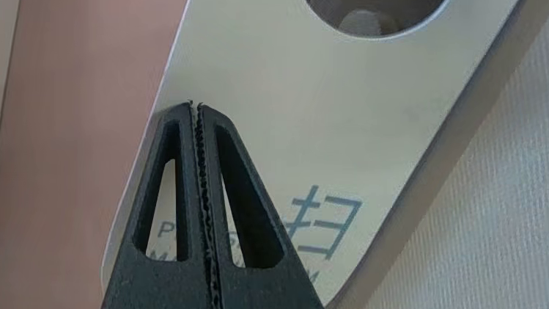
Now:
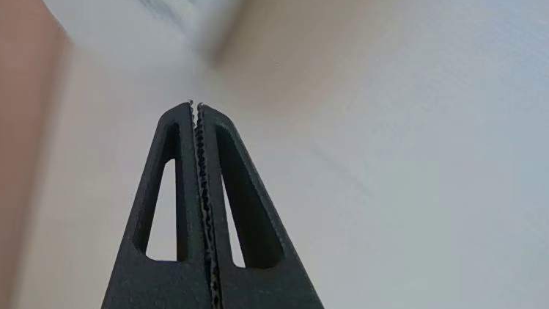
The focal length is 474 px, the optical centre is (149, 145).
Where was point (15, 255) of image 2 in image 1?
out of view
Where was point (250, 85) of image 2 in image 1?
out of view
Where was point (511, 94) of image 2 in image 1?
out of view
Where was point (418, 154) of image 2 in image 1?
out of view
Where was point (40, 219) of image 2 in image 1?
out of view
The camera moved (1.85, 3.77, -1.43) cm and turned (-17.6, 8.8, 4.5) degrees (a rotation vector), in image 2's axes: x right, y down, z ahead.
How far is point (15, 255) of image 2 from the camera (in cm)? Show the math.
Match in image 1: out of view, so can't triangulate
Depth ≈ 52.1 cm
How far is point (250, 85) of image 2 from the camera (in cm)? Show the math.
Match in image 1: out of view, so can't triangulate
Depth ≈ 21.9 cm
